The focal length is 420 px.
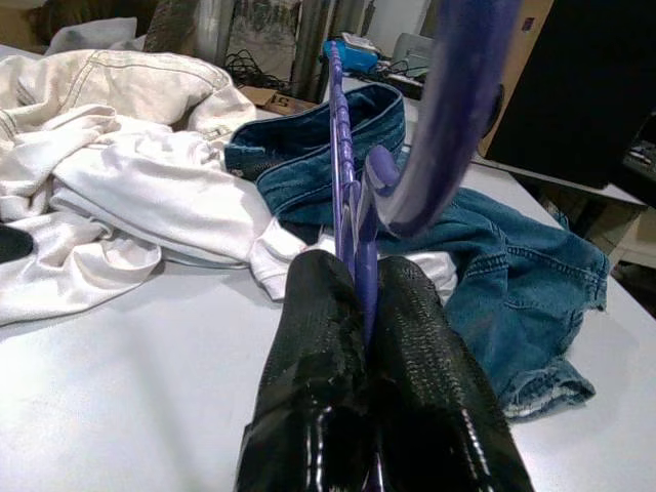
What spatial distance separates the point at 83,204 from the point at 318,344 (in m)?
0.278

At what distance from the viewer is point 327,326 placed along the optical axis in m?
0.063

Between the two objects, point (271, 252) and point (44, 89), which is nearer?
point (271, 252)

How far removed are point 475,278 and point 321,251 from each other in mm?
242

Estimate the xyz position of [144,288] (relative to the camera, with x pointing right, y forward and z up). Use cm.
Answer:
(-12.8, 28.3, -3.0)

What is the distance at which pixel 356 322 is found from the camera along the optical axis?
0.219 feet

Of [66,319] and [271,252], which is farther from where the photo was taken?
[271,252]

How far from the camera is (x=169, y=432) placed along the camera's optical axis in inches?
8.06

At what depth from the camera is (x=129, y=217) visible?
28.1cm

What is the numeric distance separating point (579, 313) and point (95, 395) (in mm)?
323

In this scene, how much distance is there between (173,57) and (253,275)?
28.9cm

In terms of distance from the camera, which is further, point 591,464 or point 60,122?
point 60,122

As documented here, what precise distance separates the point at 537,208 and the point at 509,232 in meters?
0.333

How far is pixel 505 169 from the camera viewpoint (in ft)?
2.720

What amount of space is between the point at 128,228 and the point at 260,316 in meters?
0.110

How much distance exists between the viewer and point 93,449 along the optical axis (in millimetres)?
190

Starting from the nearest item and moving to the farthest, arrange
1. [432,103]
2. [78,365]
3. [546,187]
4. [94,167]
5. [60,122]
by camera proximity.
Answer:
[432,103]
[78,365]
[94,167]
[60,122]
[546,187]

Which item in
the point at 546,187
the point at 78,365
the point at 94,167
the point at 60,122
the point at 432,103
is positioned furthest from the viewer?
the point at 546,187

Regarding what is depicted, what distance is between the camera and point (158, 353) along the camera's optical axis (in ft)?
0.795

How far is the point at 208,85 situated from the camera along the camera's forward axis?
44.3 cm

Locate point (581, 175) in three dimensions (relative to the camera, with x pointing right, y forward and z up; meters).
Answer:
(0.529, 0.861, 0.145)

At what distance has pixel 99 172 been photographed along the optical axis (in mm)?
281

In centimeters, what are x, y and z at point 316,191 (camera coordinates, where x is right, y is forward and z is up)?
(-1.1, 32.9, 4.2)
